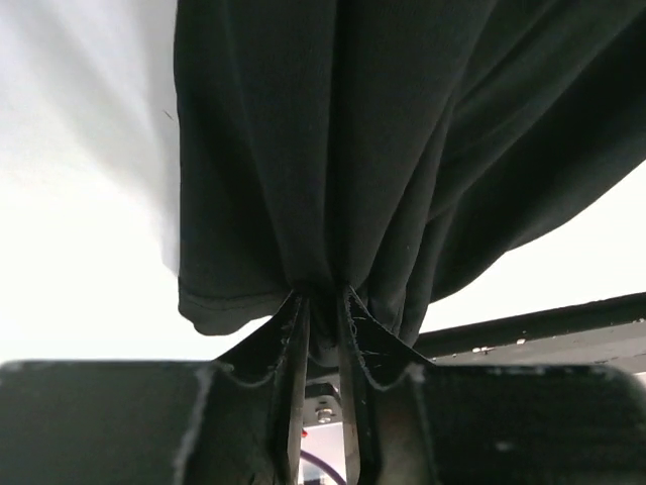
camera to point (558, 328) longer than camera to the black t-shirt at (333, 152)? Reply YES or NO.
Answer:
YES
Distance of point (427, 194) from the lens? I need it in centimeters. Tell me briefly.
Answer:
Along the camera's viewing axis, point (427, 194) is 12.5 centimeters out.
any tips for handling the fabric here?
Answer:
Pinch a raised fold and lift slowly so it doesn't slip or snag.
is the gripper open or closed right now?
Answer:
It's nearly closed, with only a narrow gap between the fingertips.
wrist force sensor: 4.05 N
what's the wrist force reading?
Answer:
4.05 N
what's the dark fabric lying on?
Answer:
a white surface
